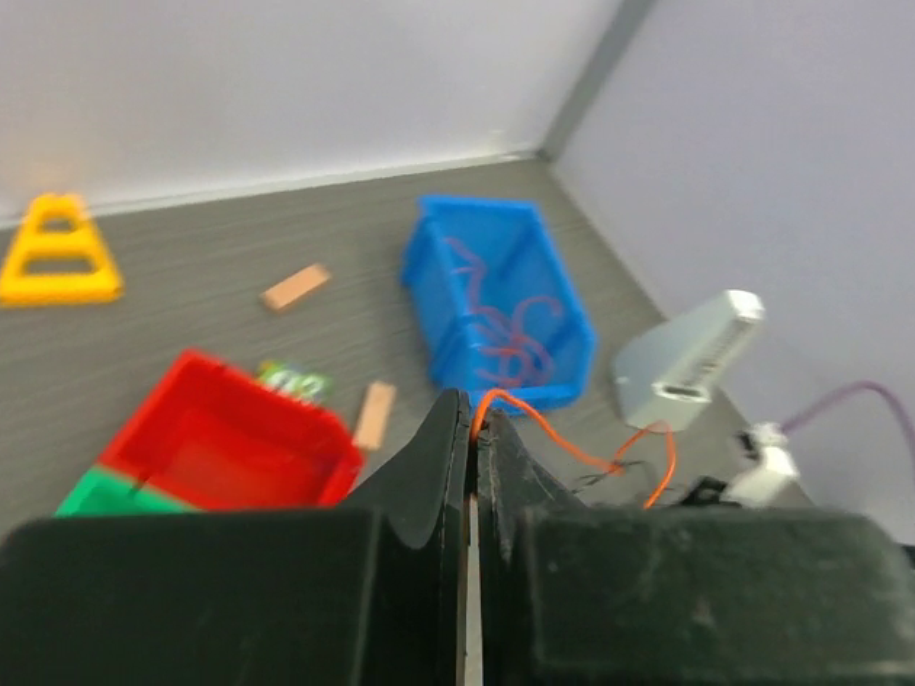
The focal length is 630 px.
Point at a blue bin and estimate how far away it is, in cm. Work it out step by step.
Pixel: (510, 337)
Edge pixels: (420, 323), (568, 279)
Apparent size = sqrt((568 - 420)^2 + (323 - 279)^2) = 154 px
Real size: about 17.5 cm
Depth = focal length * real size / apparent size = 630 * 17.5 / 154 = 71.6 cm
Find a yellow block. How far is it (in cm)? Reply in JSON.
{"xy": [22, 289], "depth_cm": 56.3}
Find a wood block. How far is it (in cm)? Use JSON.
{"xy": [308, 278], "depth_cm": 70.0}
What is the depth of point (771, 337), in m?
0.87
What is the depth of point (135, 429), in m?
0.47
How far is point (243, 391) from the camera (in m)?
0.54
